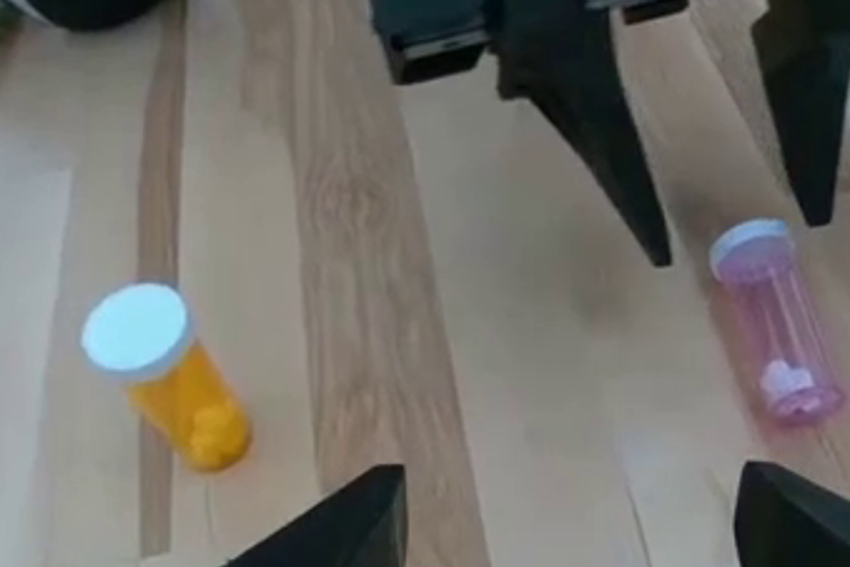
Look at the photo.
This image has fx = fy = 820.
### Does the orange bottle at pixel (141, 342) have a width above 3.3 cm?
No

### Is the pink bottle at pixel (753, 252) down or up from the orange bottle at pixel (141, 342), going by the image?
up

### Which way must the pink bottle at pixel (753, 252) move to reach the orange bottle at pixel (141, 342), left or right?
left

### In this gripper camera view, is the pink bottle at pixel (753, 252) too wide to fit between fingers that open to 6 cm?
No

